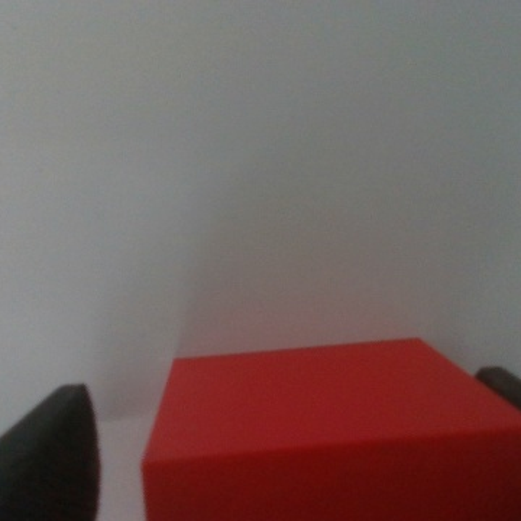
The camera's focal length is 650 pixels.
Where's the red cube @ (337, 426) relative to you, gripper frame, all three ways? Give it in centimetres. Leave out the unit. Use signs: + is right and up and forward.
+1, +1, -2
